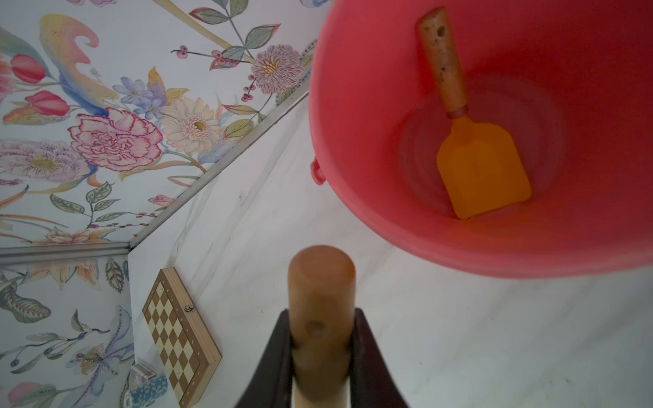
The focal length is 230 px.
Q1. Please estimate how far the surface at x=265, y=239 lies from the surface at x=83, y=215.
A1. Roughly 480 mm.

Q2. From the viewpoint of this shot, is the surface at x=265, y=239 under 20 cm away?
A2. No.

